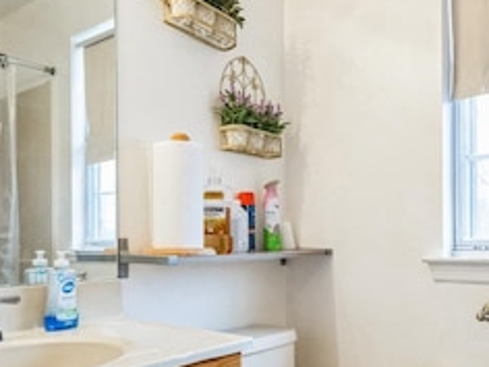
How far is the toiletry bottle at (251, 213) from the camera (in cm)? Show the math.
Opposite edges: (243, 190), (255, 251)
Actual size ≈ 20.5 cm
Size in the image = √((255 − 243)² + (251 − 190)²) = 62 px
Focal length ≈ 490 px
Depth = focal length × actual size / size in the image = 490 × 20.5 / 62 = 162.0 cm
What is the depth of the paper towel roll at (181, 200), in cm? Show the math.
Opposite edges: (177, 133), (177, 252)
Actual size ≈ 31.7 cm
Size in the image = 252 − 133 = 119 px
Depth = focal length × actual size / size in the image = 490 × 31.7 / 119 = 130.5 cm
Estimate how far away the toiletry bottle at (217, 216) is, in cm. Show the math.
Opposite edges: (215, 178), (218, 253)
Actual size ≈ 22.5 cm
Size in the image = √((218 − 215)² + (253 − 178)²) = 75 px
Depth = focal length × actual size / size in the image = 490 × 22.5 / 75 = 147.0 cm
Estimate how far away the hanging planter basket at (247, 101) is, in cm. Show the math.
Opposite edges: (245, 56), (245, 155)
Actual size ≈ 33.0 cm
Size in the image = 155 − 56 = 99 px
Depth = focal length × actual size / size in the image = 490 × 33.0 / 99 = 163.3 cm
